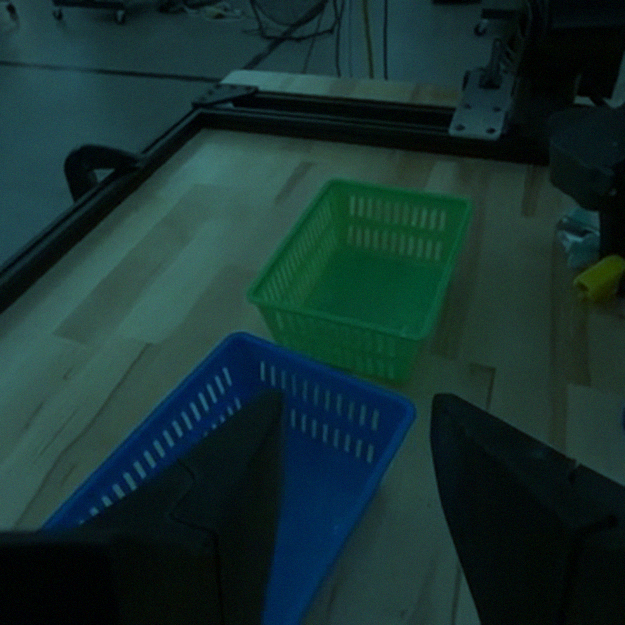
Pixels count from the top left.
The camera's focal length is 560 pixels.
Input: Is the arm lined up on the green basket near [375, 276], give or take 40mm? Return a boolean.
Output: false
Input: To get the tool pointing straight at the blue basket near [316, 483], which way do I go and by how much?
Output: left 5mm, down 134mm
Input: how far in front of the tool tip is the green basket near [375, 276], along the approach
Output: 324mm
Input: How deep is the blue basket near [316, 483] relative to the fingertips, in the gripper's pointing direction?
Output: 160mm
